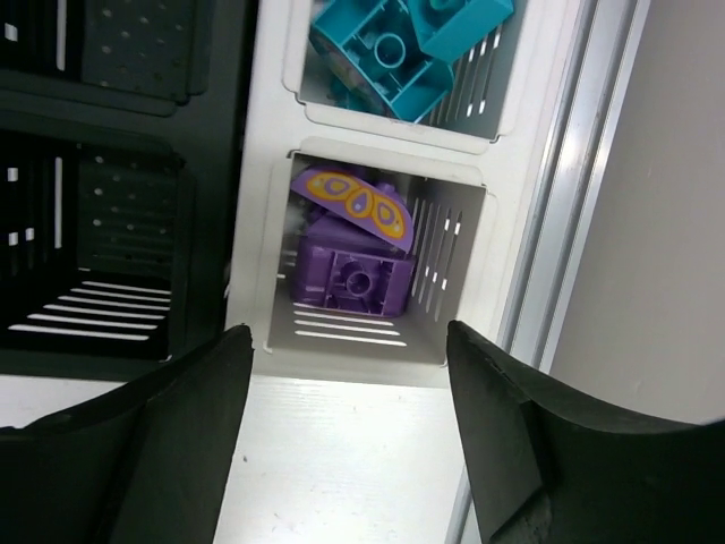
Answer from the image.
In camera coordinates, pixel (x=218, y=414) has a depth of 11.5 centimeters.
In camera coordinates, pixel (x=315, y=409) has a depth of 32.7 centimeters.
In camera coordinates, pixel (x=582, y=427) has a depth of 6.2 centimeters.
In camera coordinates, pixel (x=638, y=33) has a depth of 32.0 centimeters.
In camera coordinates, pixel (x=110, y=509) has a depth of 6.7 centimeters.
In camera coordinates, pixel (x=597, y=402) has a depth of 8.1 centimeters.
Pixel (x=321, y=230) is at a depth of 22.8 centimeters.
